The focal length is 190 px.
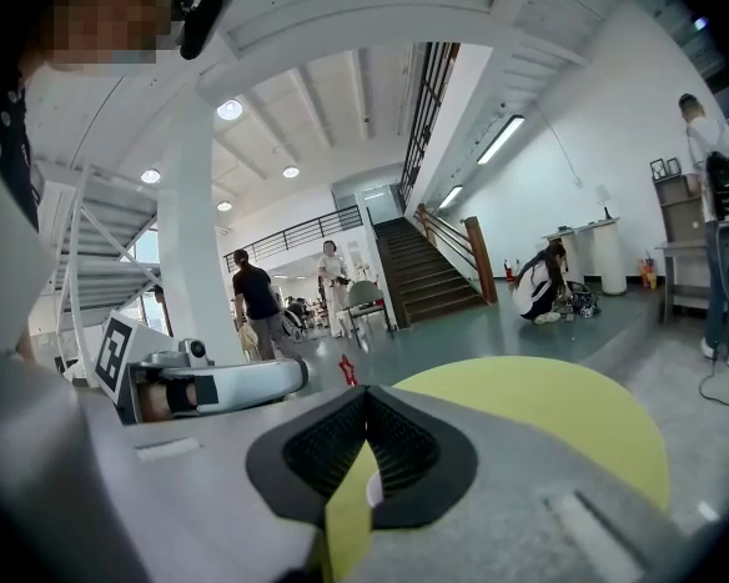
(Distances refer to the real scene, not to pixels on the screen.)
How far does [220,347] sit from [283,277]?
21.927 feet

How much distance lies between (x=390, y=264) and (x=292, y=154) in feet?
21.159

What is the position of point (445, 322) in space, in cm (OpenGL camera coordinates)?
(101.4, -39.5, -223.8)

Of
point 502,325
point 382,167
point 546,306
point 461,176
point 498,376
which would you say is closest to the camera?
point 498,376

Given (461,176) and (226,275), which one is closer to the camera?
(461,176)

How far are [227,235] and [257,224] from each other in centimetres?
150.2

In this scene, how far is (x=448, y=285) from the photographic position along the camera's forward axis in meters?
2.920

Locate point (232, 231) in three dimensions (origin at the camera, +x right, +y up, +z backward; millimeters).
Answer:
(-5335, 2416, -6585)

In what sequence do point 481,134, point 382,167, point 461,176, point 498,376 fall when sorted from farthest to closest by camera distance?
point 382,167 → point 461,176 → point 481,134 → point 498,376

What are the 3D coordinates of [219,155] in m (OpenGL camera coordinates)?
(-4.540, 4.204, -4.240)

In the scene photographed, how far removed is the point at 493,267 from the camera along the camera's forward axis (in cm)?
381.0

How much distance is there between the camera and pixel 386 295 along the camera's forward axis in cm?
244.3

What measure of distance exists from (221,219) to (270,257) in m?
3.112

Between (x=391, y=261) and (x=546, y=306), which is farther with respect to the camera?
(x=391, y=261)

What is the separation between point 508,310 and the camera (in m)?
1.897

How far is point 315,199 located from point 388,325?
5.854 metres

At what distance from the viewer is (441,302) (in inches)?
108.46

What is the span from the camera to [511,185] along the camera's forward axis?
247.7 cm

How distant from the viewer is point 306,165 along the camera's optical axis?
6196 millimetres

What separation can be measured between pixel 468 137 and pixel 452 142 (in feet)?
1.709

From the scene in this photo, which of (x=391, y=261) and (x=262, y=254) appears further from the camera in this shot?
(x=262, y=254)

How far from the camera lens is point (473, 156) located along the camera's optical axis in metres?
2.669

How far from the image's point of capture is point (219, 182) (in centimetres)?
539.9
